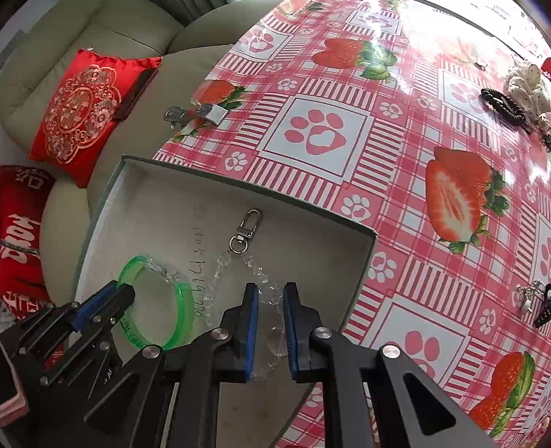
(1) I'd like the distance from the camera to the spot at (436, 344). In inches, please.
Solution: 3.9
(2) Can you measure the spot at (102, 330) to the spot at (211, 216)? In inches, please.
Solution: 4.4
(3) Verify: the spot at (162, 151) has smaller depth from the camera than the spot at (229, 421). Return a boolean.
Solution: false
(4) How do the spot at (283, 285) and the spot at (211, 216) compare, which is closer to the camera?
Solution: spot at (283, 285)
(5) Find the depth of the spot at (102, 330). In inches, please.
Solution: 3.9
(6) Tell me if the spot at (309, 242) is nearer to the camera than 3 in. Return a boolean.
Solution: false
